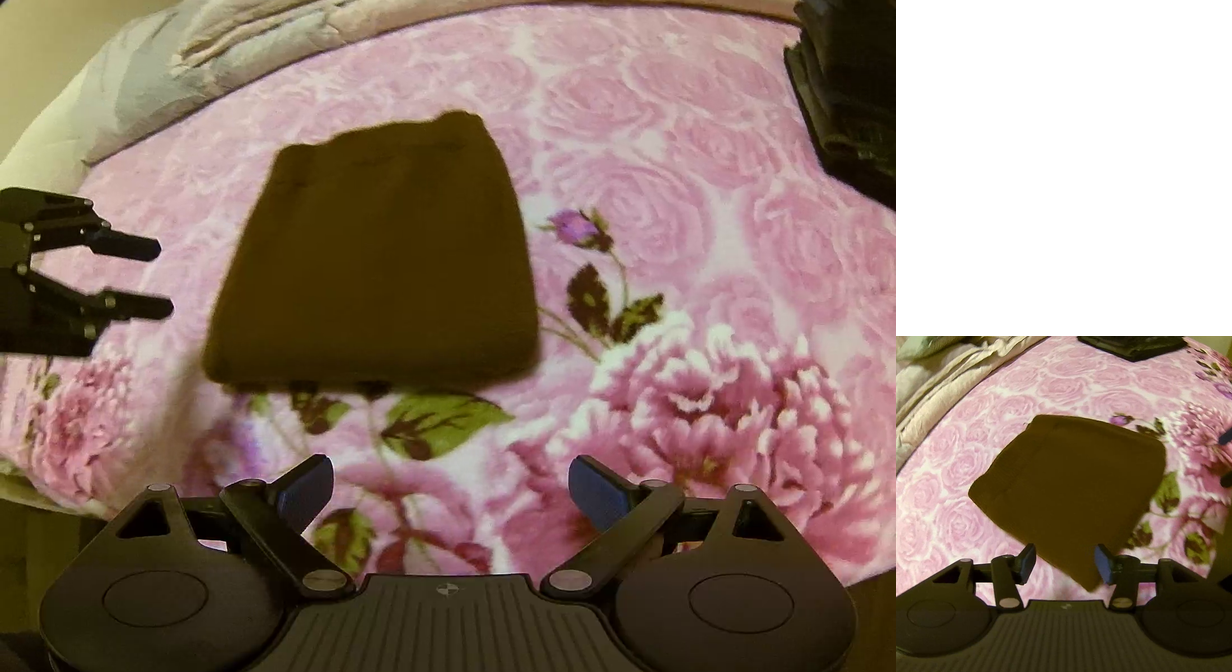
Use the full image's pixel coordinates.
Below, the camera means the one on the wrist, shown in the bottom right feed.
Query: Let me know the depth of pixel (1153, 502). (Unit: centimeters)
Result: Pixel (1153, 502) sits about 28.8 cm away.
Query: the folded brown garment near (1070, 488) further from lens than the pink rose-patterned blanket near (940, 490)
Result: No
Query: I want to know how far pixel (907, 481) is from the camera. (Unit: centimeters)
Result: About 40.8 cm.
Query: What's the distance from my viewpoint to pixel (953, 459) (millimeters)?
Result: Its depth is about 399 mm.
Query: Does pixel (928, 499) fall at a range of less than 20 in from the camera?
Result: Yes
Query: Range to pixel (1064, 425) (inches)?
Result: Somewhere near 13.8 in.
